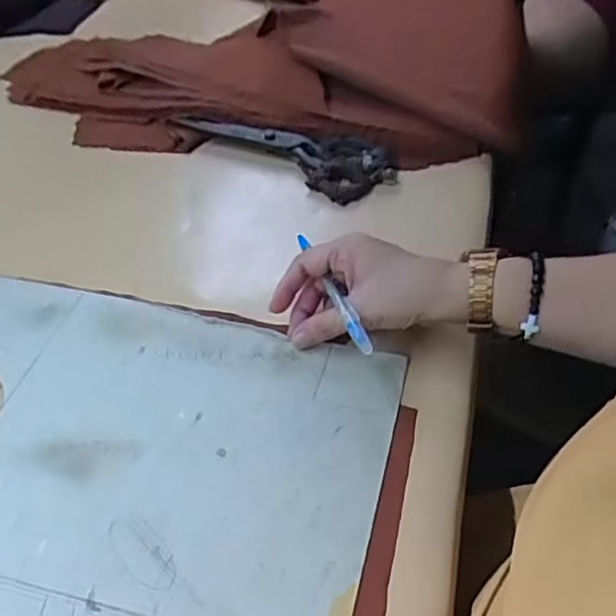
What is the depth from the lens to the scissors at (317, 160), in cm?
64.2
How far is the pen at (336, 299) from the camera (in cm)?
46.4
